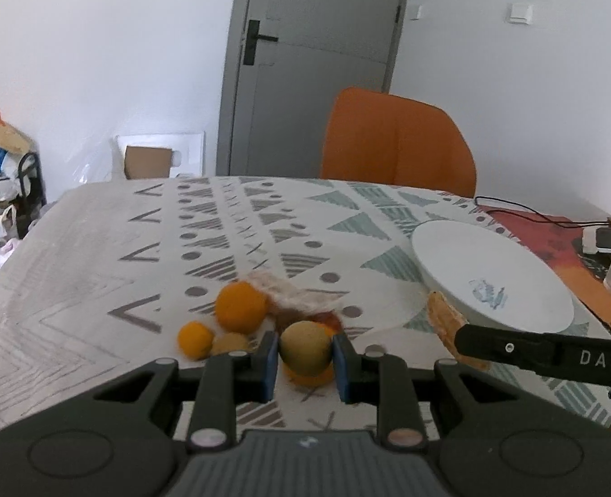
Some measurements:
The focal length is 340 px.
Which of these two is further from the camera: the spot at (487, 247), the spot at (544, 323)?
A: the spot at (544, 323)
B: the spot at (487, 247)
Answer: B
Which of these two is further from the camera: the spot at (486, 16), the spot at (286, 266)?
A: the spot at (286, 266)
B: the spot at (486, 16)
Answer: B
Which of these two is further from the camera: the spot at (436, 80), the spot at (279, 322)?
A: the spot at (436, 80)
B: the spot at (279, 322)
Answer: A
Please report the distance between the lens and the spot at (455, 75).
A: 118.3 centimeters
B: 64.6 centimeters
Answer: A
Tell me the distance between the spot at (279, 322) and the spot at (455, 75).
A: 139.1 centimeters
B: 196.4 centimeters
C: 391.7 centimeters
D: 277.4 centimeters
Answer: A
